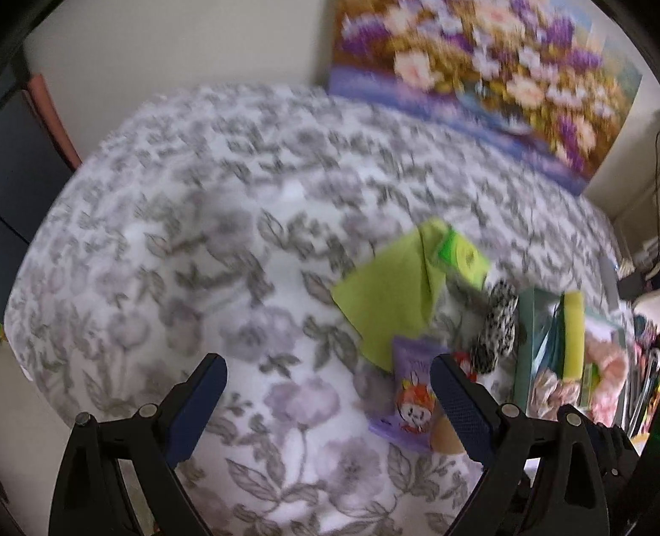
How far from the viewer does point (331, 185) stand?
0.311 metres

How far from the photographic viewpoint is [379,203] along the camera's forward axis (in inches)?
12.05

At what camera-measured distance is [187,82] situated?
0.464 meters

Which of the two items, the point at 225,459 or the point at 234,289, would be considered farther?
the point at 234,289

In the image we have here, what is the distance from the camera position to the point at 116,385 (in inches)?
7.44

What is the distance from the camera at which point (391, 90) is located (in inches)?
15.17

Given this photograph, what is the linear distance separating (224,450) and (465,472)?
23.6cm

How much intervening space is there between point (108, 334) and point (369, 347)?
293 millimetres

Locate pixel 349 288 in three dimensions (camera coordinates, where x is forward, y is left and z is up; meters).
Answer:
(0.254, -0.019, -0.020)

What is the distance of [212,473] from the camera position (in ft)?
0.543

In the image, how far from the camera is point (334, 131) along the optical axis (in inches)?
14.51

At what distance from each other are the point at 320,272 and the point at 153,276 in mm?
192

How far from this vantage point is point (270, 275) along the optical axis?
0.257 meters

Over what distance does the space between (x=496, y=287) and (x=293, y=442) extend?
242 mm

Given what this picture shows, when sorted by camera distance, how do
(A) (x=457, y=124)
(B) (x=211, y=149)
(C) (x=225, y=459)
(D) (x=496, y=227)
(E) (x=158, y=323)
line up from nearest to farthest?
(C) (x=225, y=459) < (E) (x=158, y=323) < (D) (x=496, y=227) < (B) (x=211, y=149) < (A) (x=457, y=124)

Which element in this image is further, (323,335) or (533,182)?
(533,182)

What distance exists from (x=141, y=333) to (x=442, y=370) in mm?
279

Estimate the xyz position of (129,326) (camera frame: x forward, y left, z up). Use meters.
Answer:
(0.220, 0.222, -0.061)

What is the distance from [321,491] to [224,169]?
39.4 cm

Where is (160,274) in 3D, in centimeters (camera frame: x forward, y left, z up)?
(24.9, 19.1, -0.5)

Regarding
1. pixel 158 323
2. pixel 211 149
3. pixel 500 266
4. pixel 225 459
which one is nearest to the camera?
pixel 225 459

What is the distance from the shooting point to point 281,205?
0.972 ft

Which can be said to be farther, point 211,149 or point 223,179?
point 211,149
